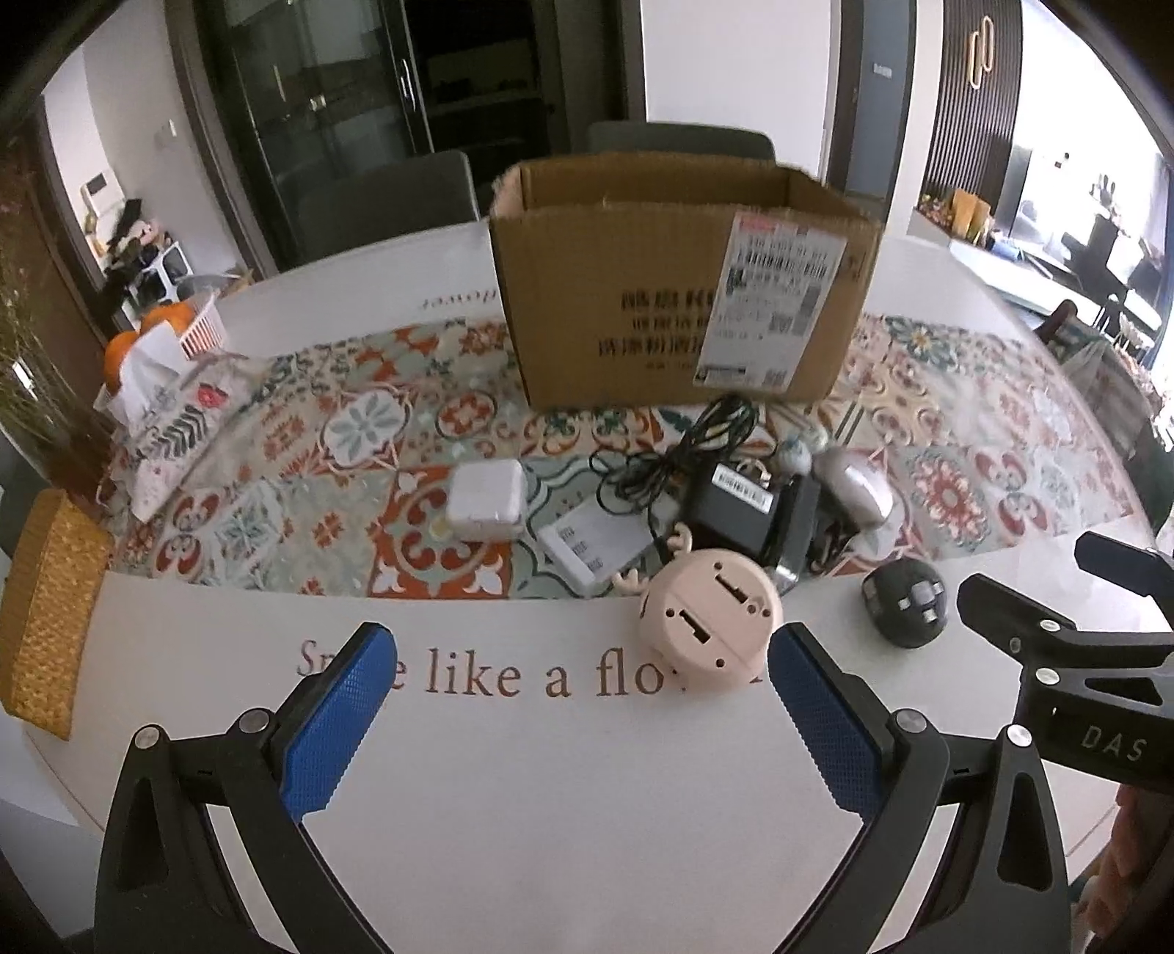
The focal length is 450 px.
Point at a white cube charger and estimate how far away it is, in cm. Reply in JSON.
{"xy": [486, 492], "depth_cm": 25.8}
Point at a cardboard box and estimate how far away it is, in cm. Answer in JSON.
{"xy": [609, 249], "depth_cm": 21.3}
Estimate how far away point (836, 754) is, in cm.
6.9
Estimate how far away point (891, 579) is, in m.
0.208
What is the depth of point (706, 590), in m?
0.207
